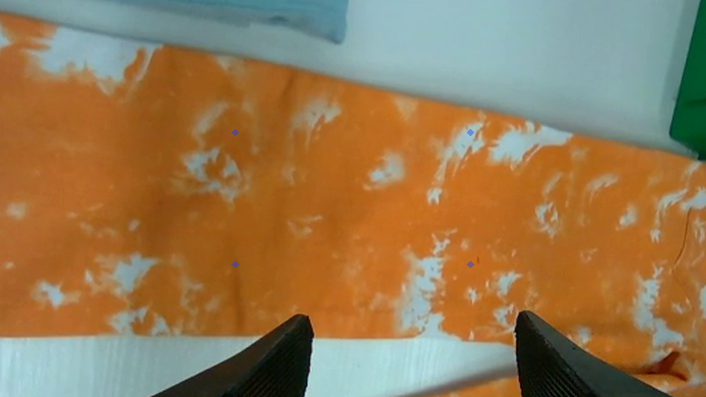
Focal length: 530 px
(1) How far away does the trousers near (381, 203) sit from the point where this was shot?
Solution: Approximately 14.5 inches.
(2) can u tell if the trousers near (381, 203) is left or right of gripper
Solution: Left.
